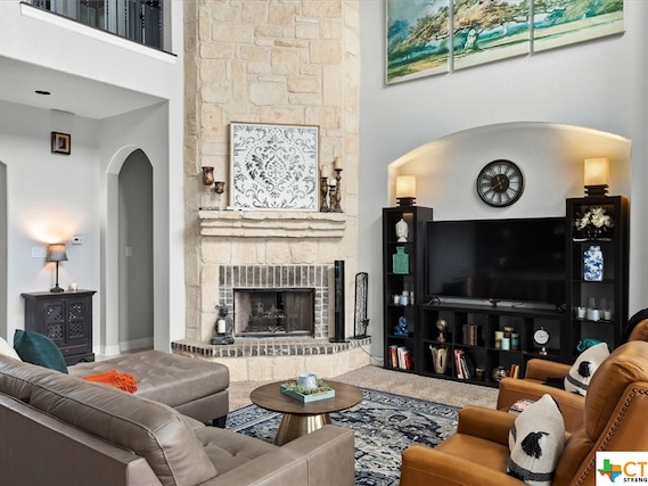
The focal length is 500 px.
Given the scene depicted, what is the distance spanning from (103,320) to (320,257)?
9.50ft

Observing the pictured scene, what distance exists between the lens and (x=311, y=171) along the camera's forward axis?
541 cm

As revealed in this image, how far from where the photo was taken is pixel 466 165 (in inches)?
199

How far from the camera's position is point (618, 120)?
13.3 ft

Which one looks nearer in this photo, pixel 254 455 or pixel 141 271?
pixel 254 455

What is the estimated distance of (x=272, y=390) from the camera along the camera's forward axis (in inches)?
124

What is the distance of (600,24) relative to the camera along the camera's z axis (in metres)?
4.13

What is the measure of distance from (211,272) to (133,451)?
150 inches

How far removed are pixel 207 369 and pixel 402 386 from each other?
77.8 inches

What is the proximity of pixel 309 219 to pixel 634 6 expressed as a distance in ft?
11.1

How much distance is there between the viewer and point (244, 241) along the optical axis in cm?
534

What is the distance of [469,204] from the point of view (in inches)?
198

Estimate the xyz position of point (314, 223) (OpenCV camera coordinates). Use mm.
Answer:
(-95, -204, 5280)

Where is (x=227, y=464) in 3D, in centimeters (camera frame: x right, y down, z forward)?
(-39, 90, 203)

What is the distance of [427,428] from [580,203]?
224cm

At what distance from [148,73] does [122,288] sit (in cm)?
271

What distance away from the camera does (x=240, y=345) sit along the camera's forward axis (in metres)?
5.01

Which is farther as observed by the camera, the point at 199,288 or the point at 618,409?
the point at 199,288

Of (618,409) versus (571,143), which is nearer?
(618,409)

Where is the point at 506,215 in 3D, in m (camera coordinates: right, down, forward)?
(1.76, -0.26, 4.79)

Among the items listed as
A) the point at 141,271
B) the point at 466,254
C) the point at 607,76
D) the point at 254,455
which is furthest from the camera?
the point at 141,271

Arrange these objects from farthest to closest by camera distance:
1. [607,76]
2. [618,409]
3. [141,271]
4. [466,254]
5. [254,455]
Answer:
[141,271] → [466,254] → [607,76] → [254,455] → [618,409]

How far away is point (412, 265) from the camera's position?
5.14 metres
